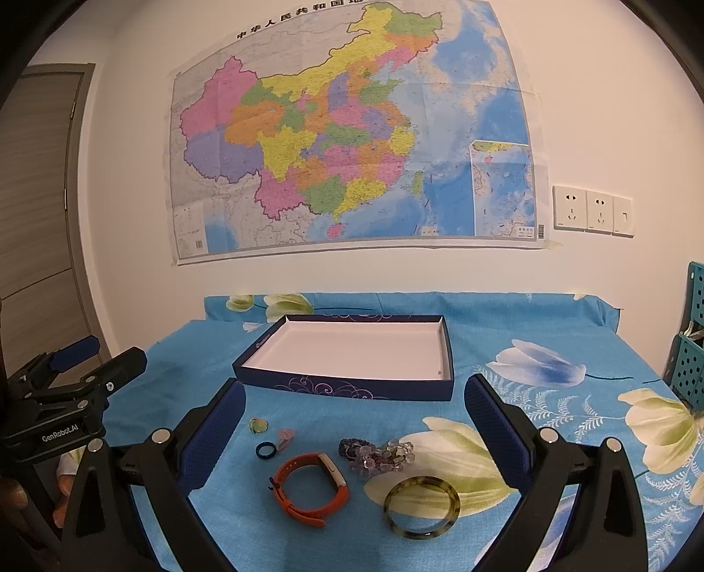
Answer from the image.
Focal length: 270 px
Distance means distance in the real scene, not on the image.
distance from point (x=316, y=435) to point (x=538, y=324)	44.6 centimetres
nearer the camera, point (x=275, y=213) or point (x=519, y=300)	point (x=519, y=300)
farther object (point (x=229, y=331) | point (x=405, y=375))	point (x=229, y=331)
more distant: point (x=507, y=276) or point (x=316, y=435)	point (x=507, y=276)
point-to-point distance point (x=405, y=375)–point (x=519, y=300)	30.4 centimetres
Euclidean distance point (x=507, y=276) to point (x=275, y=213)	50.6 centimetres
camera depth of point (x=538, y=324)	43.4 centimetres
